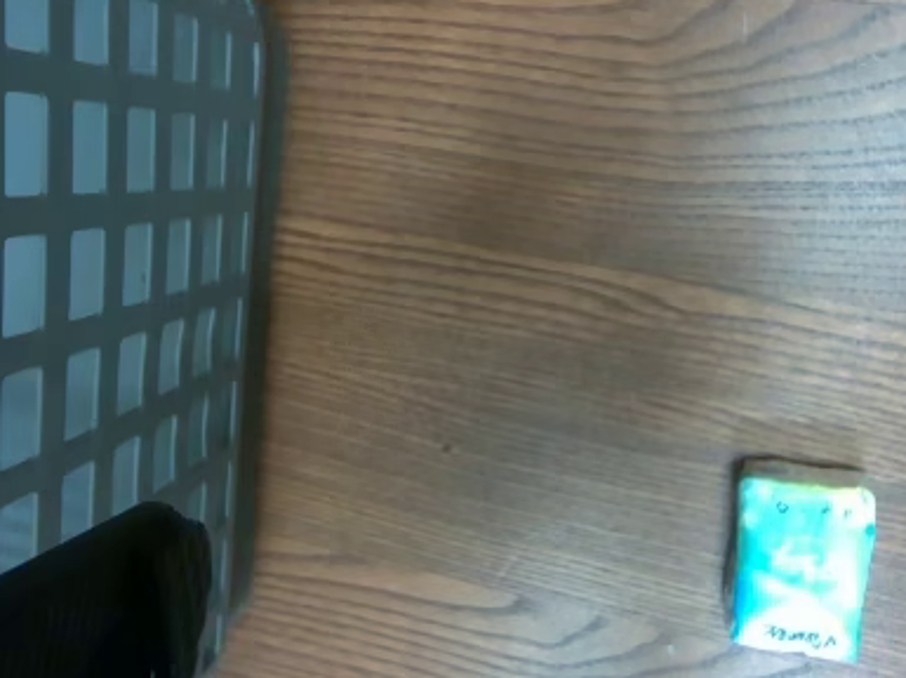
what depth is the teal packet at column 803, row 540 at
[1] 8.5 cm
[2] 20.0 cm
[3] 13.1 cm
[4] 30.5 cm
[4] 30.5 cm
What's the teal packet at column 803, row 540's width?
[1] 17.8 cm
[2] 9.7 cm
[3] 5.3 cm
[3] 5.3 cm
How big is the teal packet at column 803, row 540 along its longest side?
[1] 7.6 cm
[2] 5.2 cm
[1] 7.6 cm
